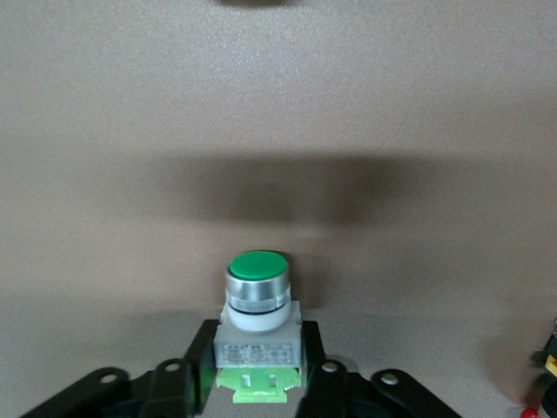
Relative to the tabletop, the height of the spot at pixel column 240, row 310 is two centimetres.
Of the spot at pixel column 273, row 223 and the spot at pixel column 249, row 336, the spot at pixel column 249, row 336 is higher.
